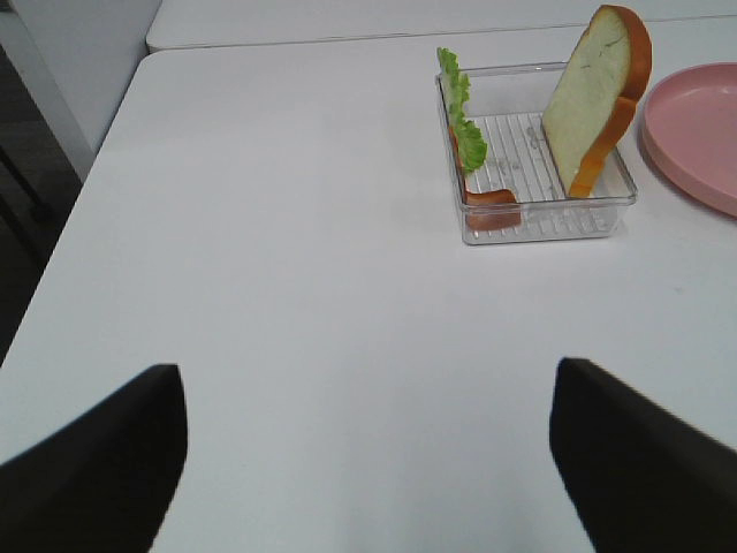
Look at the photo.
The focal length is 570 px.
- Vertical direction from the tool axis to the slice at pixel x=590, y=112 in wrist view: Up.
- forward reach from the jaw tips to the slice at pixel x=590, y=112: 371 mm.
